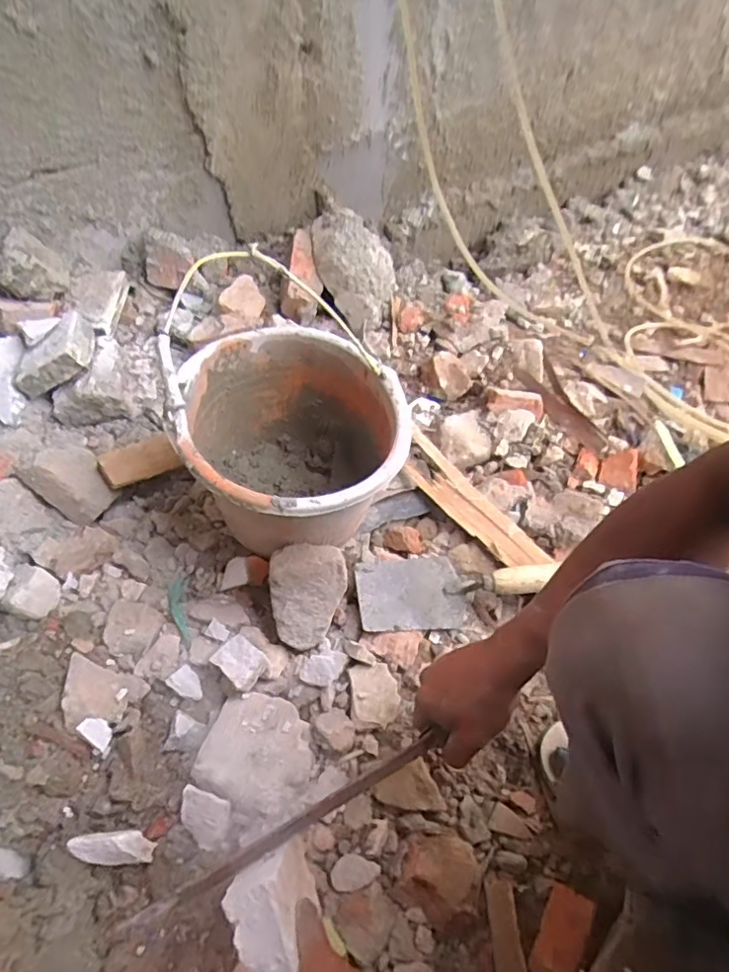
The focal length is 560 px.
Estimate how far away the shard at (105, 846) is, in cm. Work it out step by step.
Opposite edges: (68, 852), (156, 845)
Actual span ≈ 8.2 cm
Apparent span = √((156 - 68)² + (852 - 845)²) = 88 px
Distance from the camera = focal length × actual span / apparent span = 560 × 8.2 / 88 = 52.2 cm
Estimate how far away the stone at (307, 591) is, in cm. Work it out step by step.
Opposite edges: (306, 543), (306, 651)
Actual span ≈ 12.2 cm
Apparent span = 651 - 543 = 108 px
Distance from the camera = focal length × actual span / apparent span = 560 × 12.2 / 108 = 63.3 cm
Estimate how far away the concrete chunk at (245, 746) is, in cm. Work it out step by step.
Opposite edges: (292, 704), (235, 809)
Actual span ≈ 12.1 cm
Apparent span = √((292 - 235)² + (809 - 704)²) = 119 px
Distance from the camera = focal length × actual span / apparent span = 560 × 12.1 / 119 = 56.9 cm
